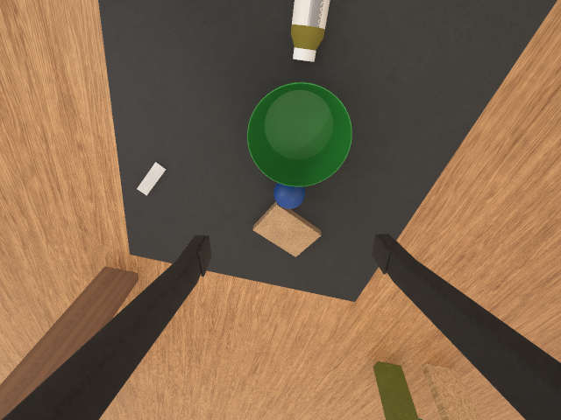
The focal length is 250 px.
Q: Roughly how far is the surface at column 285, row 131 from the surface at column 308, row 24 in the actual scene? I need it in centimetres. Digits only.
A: 15.0
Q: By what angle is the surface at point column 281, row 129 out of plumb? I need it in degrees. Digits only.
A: 90
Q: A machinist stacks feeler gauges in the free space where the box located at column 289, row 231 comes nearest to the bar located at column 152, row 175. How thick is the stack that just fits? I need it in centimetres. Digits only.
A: 20.2
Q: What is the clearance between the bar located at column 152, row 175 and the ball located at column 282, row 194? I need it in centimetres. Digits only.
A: 20.7
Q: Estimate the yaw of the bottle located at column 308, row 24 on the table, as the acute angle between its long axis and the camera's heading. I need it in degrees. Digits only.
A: 2
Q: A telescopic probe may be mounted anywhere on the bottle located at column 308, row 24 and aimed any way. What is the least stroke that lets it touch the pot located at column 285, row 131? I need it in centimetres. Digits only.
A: 2.6
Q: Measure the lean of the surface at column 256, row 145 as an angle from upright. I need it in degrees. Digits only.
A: 11
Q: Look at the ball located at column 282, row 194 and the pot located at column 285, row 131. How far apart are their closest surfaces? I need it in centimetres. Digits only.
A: 1.6
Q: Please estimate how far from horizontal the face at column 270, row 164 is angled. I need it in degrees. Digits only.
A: 78
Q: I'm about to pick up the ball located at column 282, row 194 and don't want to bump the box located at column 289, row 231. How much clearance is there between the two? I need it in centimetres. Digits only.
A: 1.2
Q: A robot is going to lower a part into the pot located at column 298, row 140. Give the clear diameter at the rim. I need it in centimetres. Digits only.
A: 14.5
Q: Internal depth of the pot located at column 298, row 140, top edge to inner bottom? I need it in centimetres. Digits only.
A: 7.0
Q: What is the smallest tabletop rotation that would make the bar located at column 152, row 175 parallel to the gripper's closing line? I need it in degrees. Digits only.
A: 47
